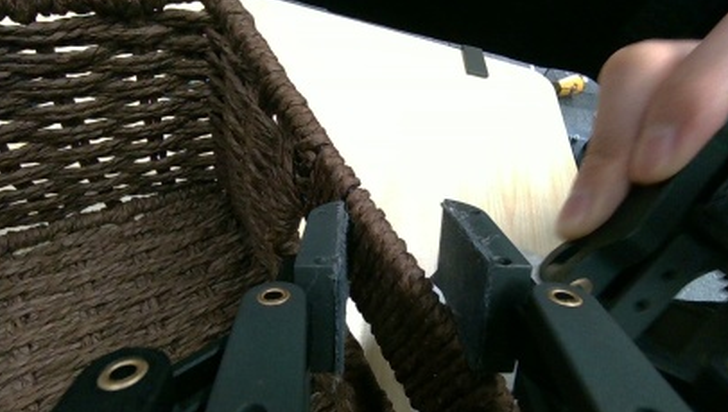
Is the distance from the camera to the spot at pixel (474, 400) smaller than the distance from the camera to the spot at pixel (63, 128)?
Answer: yes
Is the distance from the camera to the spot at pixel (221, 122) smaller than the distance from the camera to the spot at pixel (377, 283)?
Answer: no
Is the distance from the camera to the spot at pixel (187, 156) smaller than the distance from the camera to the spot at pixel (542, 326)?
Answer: no
